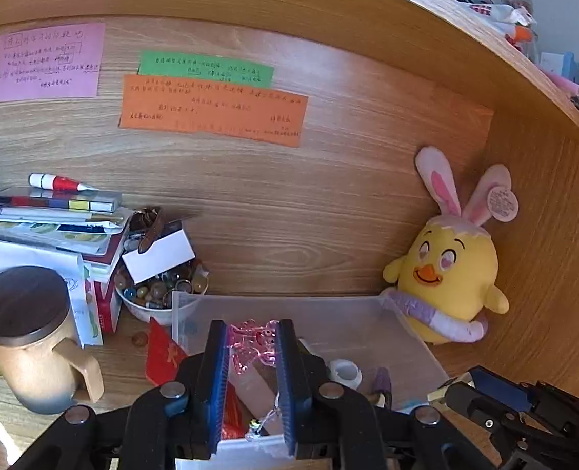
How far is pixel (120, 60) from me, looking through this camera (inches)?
10.3

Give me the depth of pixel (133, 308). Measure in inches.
11.7

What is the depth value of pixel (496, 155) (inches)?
16.2

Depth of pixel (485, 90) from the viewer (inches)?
11.6

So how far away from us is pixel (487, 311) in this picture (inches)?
16.2

